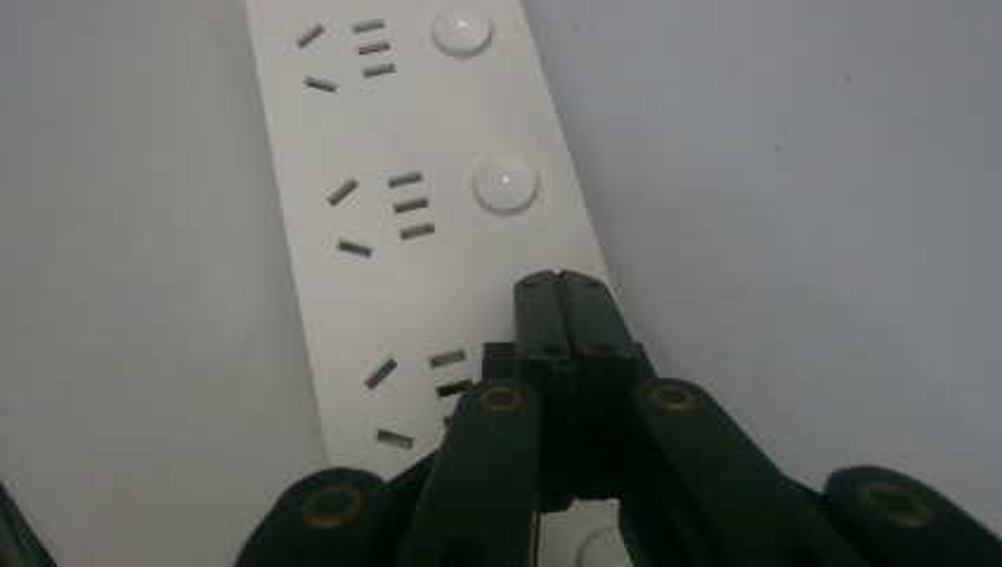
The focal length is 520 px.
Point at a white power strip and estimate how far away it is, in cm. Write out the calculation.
Pixel: (433, 204)
Edge pixels: (289, 244), (579, 191)
Apparent size = sqrt((579 - 289)^2 + (244 - 191)^2) = 295 px
True size ≈ 6.6 cm
Distance from the camera = focal length * true size / apparent size = 520 * 6.6 / 295 = 11.6 cm
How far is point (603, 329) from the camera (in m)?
0.078
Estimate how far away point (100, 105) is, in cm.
15.2
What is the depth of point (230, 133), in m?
0.151
